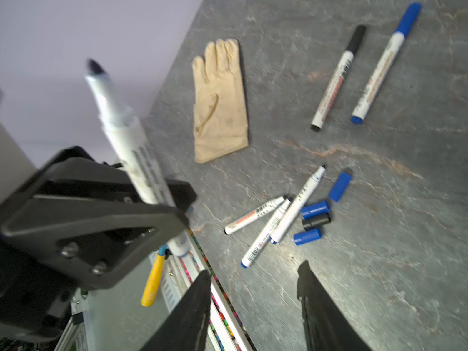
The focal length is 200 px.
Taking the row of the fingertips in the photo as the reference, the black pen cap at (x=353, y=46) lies above it.
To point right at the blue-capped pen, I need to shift 167 mm to the right and 110 mm up.
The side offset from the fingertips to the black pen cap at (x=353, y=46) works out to 130 mm to the right.
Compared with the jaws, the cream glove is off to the left.
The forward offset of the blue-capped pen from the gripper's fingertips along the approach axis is 204 mm.
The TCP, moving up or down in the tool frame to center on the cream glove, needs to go 11 mm up.
